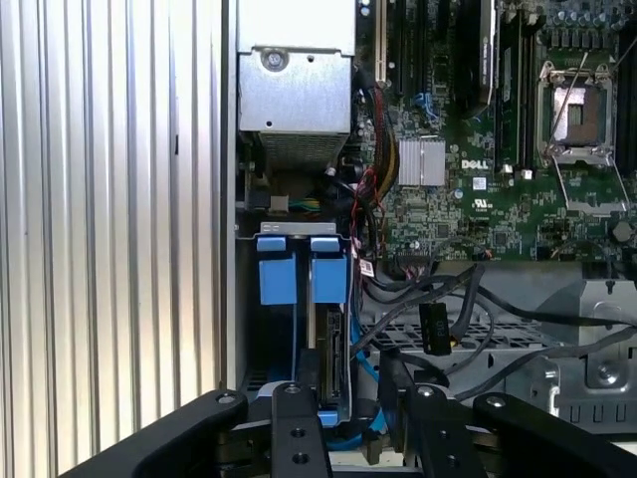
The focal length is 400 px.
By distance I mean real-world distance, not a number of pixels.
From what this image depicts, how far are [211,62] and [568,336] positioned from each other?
39.9cm

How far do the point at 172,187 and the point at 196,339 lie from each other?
0.481 ft

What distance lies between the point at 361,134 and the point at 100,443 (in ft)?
1.25

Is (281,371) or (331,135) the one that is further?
(281,371)

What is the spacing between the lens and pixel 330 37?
21.8cm

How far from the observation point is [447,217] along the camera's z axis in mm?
379

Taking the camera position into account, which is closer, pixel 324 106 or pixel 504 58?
pixel 324 106

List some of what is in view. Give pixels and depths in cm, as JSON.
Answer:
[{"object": "disk", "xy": [334, 362], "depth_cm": 24.0}]

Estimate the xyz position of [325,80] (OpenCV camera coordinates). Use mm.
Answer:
(4, -92, 220)

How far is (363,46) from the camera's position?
1.193 ft

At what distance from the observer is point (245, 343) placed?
11.75 inches

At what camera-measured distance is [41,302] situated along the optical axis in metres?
0.36

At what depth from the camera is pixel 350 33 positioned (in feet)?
0.72

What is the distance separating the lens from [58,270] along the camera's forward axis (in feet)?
1.19

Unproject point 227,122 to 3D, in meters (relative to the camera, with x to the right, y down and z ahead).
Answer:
(-0.049, -0.066, 0.213)

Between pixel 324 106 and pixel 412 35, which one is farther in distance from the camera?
pixel 412 35

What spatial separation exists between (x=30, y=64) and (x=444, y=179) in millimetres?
399

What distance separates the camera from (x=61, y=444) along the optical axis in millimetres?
366
